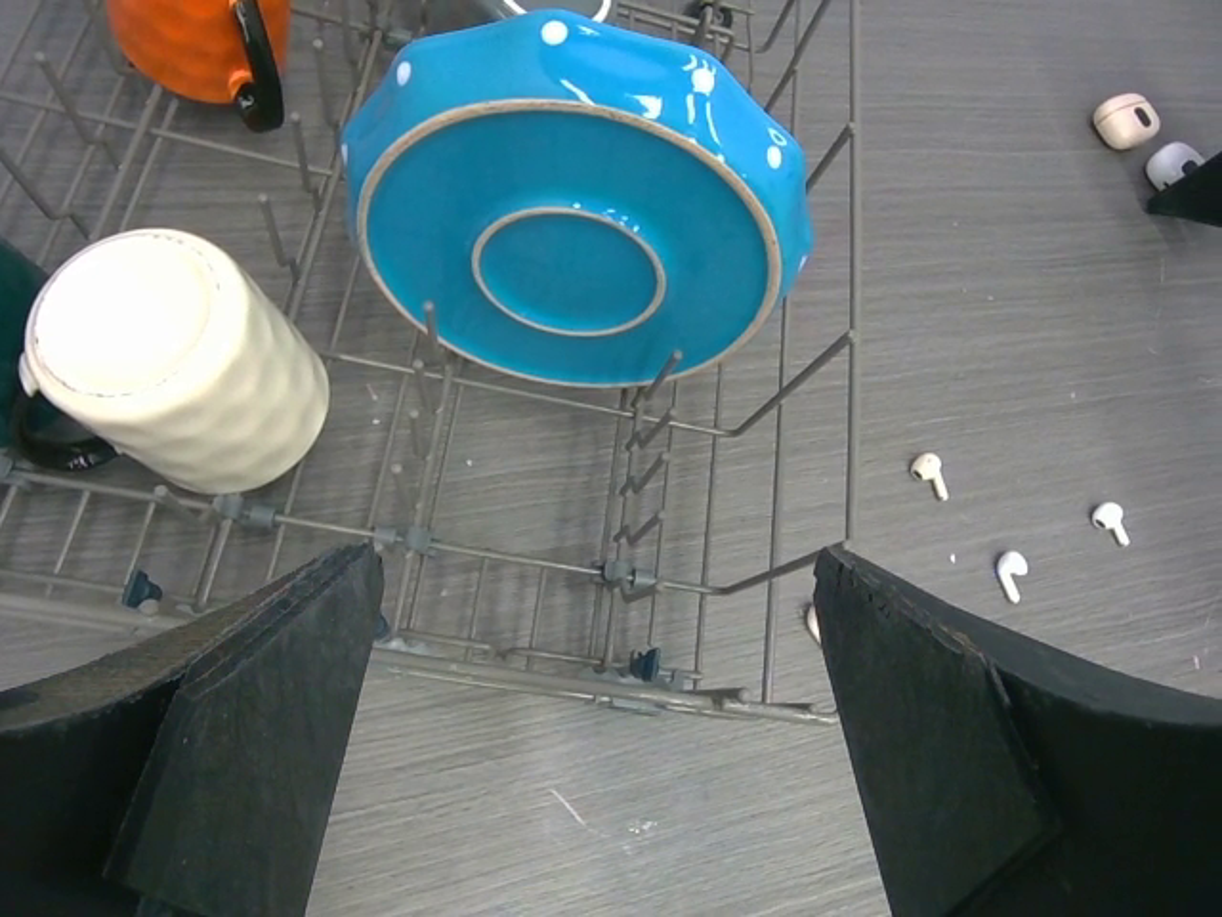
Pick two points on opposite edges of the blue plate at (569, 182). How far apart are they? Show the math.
Physical span ≈ 18.0 cm
Opposite edges: (344, 138), (800, 267)
Span in the image = √((800 - 344)² + (267 - 138)²) = 474 px
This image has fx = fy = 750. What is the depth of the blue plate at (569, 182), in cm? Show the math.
Distance = focal length × physical span / span in the image = 750 × 18.0 / 474 = 28.5 cm
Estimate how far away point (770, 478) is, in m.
0.46
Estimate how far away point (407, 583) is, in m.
0.38
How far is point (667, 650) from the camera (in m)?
0.41
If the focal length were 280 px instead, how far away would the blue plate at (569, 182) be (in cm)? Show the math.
Distance = focal length × physical span / span in the image = 280 × 18.0 / 474 = 10.6 cm
